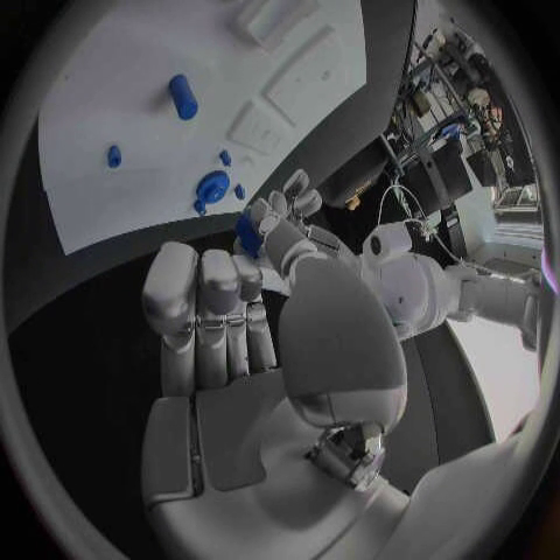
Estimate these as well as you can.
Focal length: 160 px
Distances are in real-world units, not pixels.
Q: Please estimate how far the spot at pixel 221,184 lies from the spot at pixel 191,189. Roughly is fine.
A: Approx. 0.05 m.
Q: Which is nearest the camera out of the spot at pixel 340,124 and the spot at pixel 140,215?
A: The spot at pixel 140,215.
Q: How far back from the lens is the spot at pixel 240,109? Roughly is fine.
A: Approx. 0.14 m.
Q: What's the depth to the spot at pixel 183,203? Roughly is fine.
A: Approx. 0.23 m.
